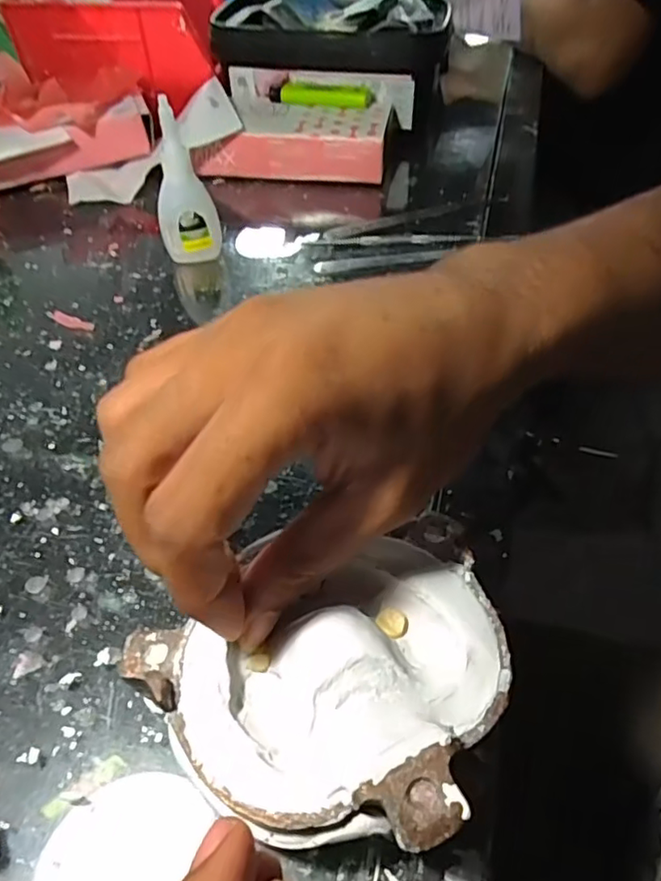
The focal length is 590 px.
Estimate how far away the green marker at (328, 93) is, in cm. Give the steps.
Edge pixels: (269, 93), (375, 99)
Physical span parallel to the image plane ≈ 8.4 cm
Span in the image = √((375 - 269)² + (99 - 93)²) = 106 px
Depth = focal length × physical span / span in the image = 590 × 8.4 / 106 = 46.8 cm
